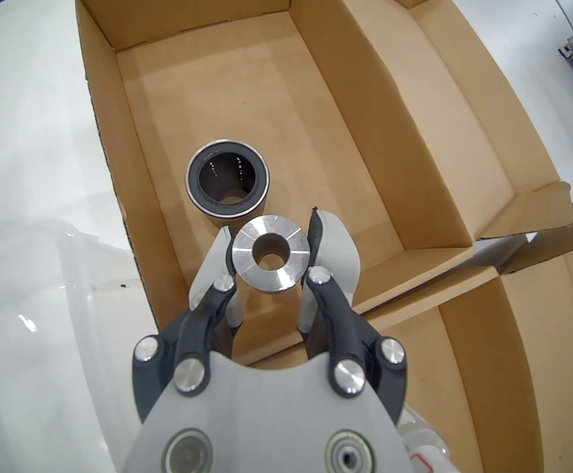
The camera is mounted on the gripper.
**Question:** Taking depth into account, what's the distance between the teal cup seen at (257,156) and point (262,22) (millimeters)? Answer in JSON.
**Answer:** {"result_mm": null}

